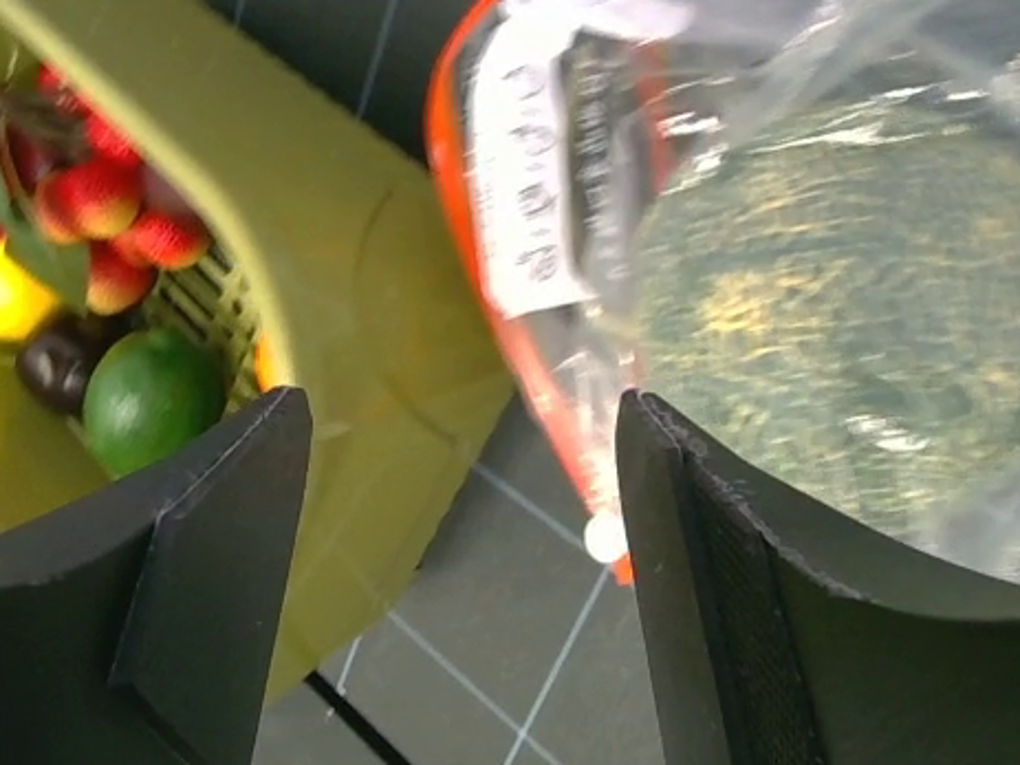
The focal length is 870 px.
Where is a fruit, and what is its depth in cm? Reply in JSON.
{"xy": [155, 391], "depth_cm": 43.7}
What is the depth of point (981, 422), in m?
0.20
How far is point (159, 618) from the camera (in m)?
0.08
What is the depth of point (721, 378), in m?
0.23
